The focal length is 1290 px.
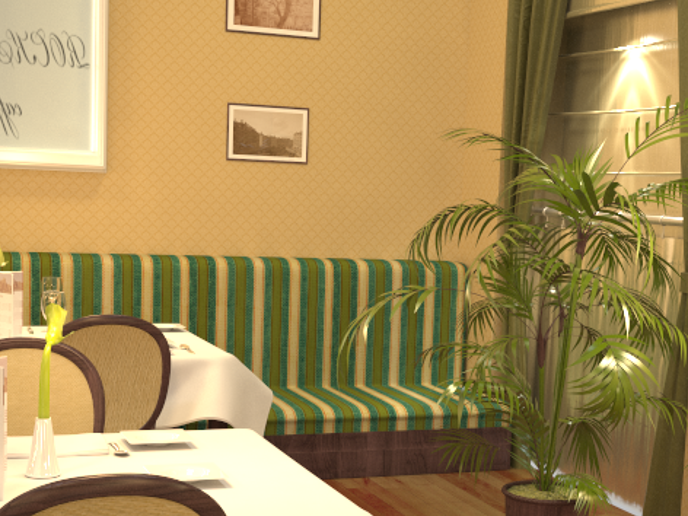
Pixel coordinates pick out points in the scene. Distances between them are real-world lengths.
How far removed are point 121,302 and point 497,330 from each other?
1.95m

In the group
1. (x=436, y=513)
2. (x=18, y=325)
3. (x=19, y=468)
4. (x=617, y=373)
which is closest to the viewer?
(x=19, y=468)

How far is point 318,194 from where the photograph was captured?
22.9 ft

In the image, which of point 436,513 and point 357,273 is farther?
point 357,273

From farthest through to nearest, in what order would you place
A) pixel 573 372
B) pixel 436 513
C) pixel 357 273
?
1. pixel 357 273
2. pixel 573 372
3. pixel 436 513

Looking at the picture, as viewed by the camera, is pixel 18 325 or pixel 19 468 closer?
pixel 19 468

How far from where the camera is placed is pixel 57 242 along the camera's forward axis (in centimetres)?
658

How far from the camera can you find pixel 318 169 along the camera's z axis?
6.98 metres

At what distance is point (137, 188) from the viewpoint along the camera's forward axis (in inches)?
263

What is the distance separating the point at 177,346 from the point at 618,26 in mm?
2609

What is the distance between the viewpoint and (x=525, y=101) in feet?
21.3

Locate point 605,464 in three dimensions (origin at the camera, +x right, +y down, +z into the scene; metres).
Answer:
(1.24, 0.98, 6.02)

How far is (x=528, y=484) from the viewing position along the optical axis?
4999 millimetres

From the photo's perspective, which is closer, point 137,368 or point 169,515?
point 169,515

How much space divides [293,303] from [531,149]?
1.47 metres

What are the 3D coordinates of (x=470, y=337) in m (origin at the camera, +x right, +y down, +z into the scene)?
(0.70, 0.44, 7.12)

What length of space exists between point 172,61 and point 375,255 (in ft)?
4.84

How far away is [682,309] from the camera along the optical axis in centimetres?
520

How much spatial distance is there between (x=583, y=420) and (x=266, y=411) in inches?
49.8

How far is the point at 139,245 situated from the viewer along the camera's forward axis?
671 centimetres

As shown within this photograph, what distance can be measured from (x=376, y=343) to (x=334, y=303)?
0.32 meters

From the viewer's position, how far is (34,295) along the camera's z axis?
251 inches

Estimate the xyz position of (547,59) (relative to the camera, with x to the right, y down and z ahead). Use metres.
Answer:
(1.01, -0.99, 6.43)
